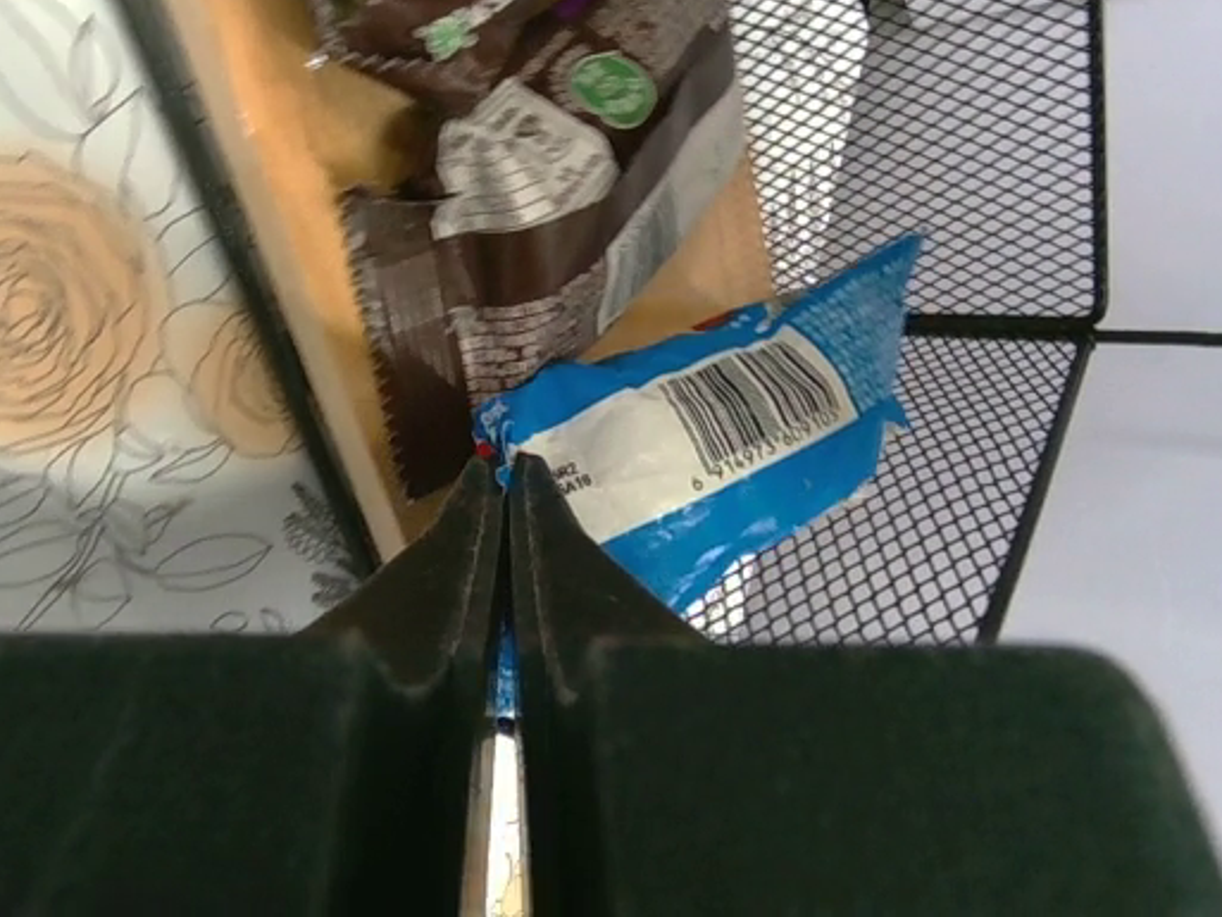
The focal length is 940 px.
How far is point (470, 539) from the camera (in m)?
0.105
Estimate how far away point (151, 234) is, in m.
0.136
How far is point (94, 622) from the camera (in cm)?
13.2
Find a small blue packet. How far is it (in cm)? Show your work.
Pixel: (696, 446)
Opposite edges: (695, 331), (773, 543)
Span in pixels = √((773 - 695)² + (543 - 331)²) = 226 px
Physical span ≈ 3.8 cm
Distance from the camera = focal length · physical span / span in pixels = 940 · 3.8 / 226 = 15.8 cm
